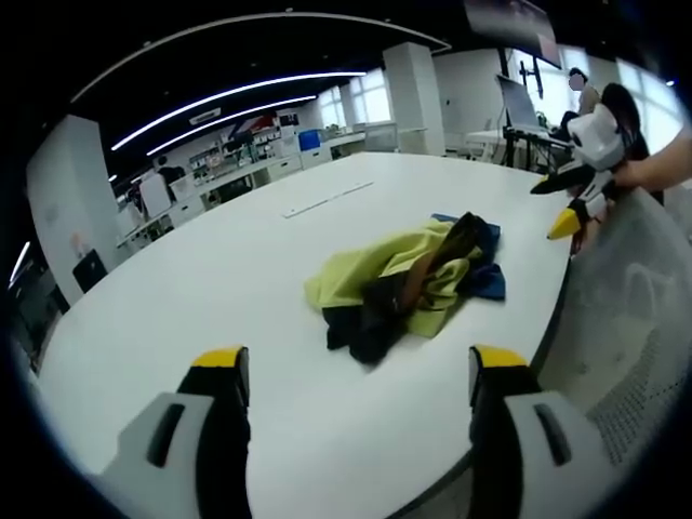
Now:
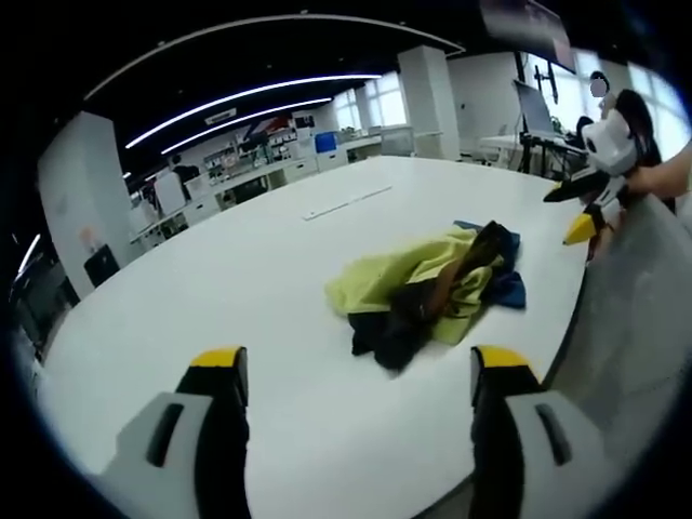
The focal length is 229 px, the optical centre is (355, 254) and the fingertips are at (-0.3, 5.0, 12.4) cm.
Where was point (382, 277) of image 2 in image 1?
[354, 270]
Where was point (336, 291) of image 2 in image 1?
[314, 287]
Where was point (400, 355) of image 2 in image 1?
[375, 348]
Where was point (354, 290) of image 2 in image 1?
[328, 284]
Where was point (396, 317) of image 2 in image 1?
[369, 310]
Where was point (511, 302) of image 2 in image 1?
[490, 294]
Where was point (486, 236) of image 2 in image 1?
[461, 227]
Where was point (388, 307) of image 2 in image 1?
[361, 301]
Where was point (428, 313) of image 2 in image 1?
[402, 307]
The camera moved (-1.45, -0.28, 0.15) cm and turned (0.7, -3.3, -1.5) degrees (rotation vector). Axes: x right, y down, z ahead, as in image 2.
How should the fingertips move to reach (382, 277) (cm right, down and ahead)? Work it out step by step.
In image 1: (354, 270)
Lens distortion: small
Without the rotation = (354, 270) rotated by (-0.7, 3.3, 1.5) degrees = (367, 273)
Disparity in x = 367 - 382 = -15 px
Pixels from centre = 367 - 355 = 12 px
Depth = (focal length * move right - pixels from centre * move ahead) / disparity = (229 * (-1.45) - 12 * 0.15) / (-15) = (-332.05 - 1.8) / (-15) = -333.85 / (-15) = 22.3 cm
Right of the camera = (x - centre x) * depth / focal length = (382 - 355) * 22.3 / 229 = 2.6 cm
Down from the camera = (y - centre y) * depth / focal length = (277 - 254) * 22.3 / 229 = 2.2 cm
Offset = (right, down, depth) - fingertips = (2.6, 2.2, 22.3) - (-0.3, 5.0, 12.4) = (2.9, -2.8, 9.9) cm
Between the fingers? no
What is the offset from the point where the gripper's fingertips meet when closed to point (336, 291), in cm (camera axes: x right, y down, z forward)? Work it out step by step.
In image 1: (314, 287)
Lens distortion: too large to triangulate
Depth by eye ≈ 29.7 cm
Right of the camera = (x - centre x) * depth / focal length = (336 - 355) * 29.7 / 229 = -2.5 cm
Down from the camera = (y - centre y) * depth / focal length = (291 - 254) * 29.7 / 229 = 4.8 cm
Offset = (right, down, depth) - fingertips = (-2.5, 4.8, 29.7) - (-0.3, 5.0, 12.4) = (-2.2, -0.2, 17.3) cm
Between the fingers? no
